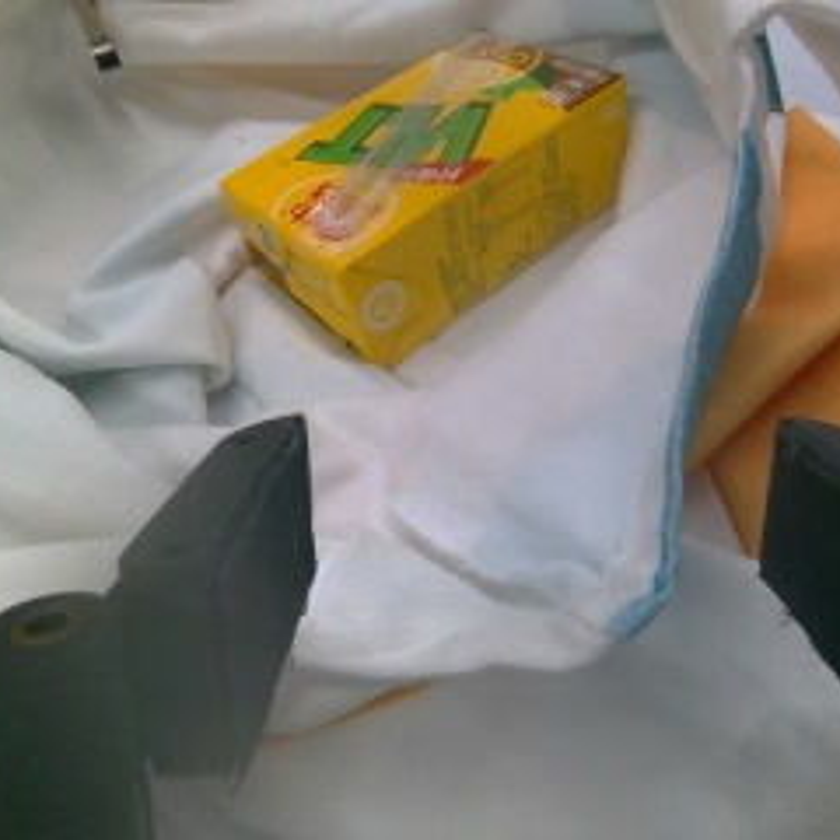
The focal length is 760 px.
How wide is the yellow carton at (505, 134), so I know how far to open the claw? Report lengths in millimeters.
74 mm
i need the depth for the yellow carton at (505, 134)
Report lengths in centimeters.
20.9 cm
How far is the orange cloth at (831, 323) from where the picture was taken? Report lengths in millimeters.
167 mm
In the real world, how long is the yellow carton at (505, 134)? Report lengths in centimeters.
11.2 cm
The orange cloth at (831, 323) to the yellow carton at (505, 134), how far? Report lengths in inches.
3.9 in
